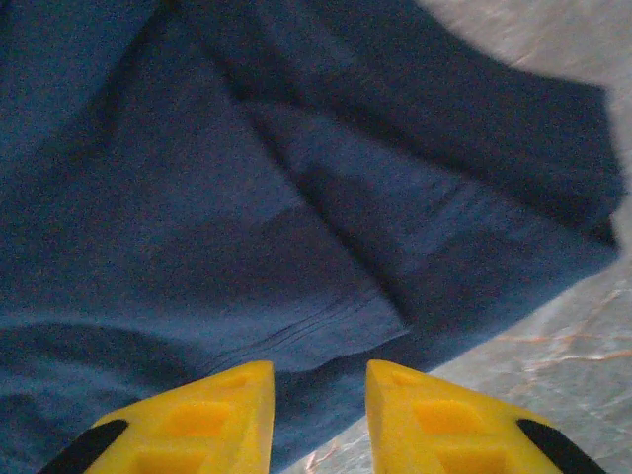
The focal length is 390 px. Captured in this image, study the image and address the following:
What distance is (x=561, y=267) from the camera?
0.128m

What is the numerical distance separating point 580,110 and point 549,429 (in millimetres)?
101

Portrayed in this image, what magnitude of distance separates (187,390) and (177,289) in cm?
6.6

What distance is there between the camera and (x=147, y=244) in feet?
0.444

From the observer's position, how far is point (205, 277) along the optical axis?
0.444 ft

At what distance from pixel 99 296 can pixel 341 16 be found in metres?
0.125

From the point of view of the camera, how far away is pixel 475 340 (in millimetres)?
139

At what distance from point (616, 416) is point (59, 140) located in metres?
0.234

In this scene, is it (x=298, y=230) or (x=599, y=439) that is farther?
(x=599, y=439)

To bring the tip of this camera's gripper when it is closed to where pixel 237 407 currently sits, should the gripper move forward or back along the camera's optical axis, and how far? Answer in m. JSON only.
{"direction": "back", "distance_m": 0.025}

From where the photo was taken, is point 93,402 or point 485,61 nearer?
point 485,61

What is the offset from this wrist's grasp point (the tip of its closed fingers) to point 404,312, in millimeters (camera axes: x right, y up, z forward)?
(30, 7, 46)

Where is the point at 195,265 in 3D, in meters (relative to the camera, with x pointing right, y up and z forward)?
(-0.044, -0.011, 0.136)

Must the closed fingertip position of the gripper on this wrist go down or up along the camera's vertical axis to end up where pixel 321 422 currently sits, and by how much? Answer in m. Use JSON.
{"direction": "down", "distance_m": 0.043}

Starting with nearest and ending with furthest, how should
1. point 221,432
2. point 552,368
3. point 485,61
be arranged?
point 221,432, point 485,61, point 552,368

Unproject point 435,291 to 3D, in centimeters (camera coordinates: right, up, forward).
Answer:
(4.2, -2.1, 14.0)

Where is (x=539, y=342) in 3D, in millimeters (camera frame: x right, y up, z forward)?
(84, -42, 147)

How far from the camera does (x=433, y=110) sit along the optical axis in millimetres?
124

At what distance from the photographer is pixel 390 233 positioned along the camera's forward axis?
138mm

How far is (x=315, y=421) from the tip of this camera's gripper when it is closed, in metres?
0.080

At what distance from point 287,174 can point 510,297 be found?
8.8 centimetres

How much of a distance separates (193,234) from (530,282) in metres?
0.118

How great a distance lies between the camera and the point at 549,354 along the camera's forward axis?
0.148 metres

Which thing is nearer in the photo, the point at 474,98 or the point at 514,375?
the point at 474,98

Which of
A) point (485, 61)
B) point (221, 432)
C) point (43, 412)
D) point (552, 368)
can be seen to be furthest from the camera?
point (43, 412)

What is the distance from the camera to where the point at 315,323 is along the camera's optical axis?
0.437ft

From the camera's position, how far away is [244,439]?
0.200 feet
